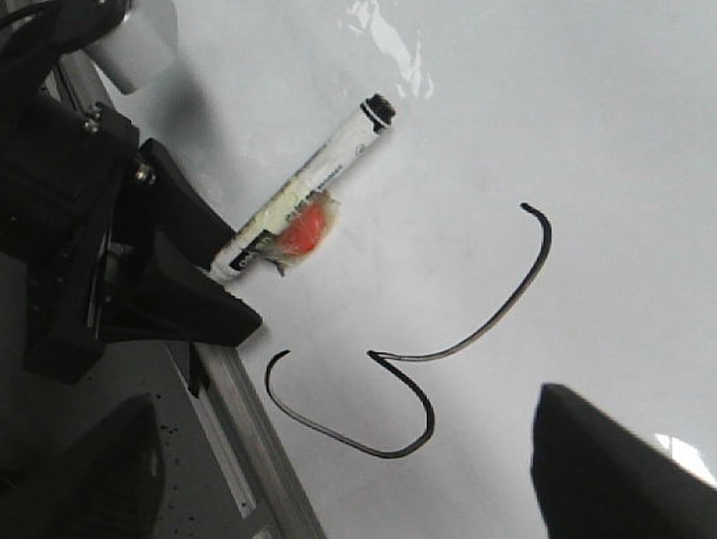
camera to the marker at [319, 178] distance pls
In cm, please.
29.0 centimeters
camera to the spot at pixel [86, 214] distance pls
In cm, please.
23.3 centimeters
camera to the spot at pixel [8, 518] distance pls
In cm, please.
7.4 centimeters
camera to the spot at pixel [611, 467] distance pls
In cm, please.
8.7 centimeters
